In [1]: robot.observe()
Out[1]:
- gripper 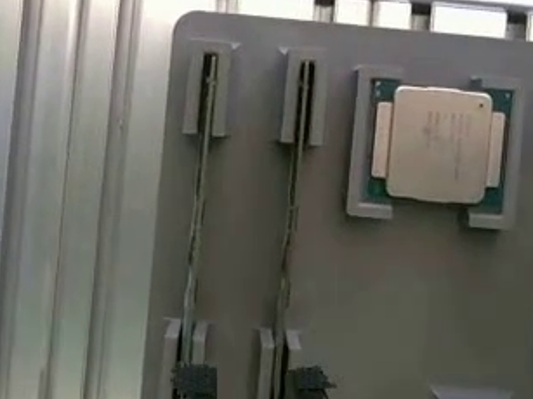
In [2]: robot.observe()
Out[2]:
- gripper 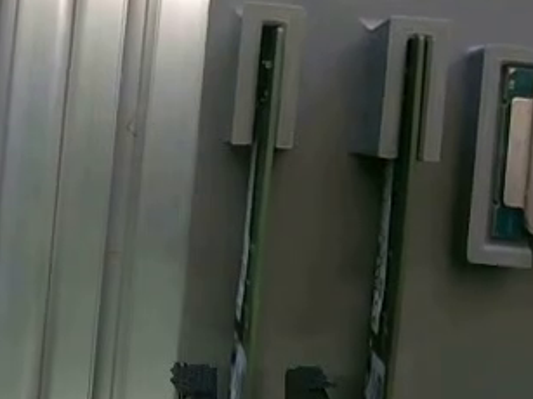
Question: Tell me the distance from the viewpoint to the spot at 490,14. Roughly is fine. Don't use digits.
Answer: Nineteen centimetres

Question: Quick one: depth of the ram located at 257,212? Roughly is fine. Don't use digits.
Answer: Seventeen centimetres

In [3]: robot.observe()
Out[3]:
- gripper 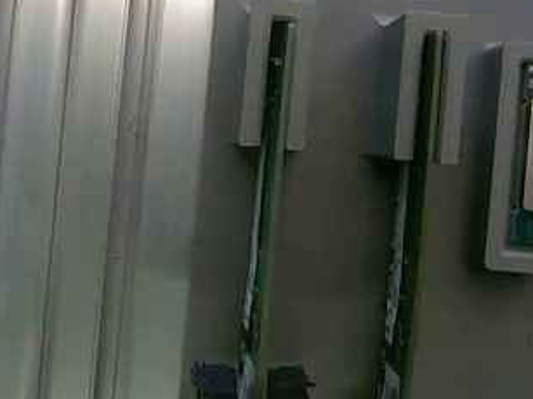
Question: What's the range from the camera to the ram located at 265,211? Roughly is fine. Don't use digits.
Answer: Seventeen centimetres

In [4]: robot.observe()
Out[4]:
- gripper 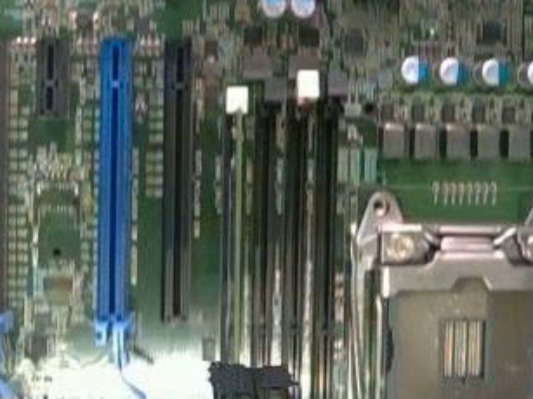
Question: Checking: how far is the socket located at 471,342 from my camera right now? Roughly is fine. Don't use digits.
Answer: Twenty-four centimetres

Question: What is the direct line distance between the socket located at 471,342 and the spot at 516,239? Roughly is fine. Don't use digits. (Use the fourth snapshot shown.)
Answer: Four centimetres

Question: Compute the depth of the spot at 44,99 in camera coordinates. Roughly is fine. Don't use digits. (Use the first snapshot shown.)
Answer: Twenty-seven centimetres

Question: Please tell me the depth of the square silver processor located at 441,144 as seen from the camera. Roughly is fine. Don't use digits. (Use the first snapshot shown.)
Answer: Twenty-six centimetres

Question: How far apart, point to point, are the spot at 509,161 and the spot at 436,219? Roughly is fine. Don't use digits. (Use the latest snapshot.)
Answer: Three centimetres

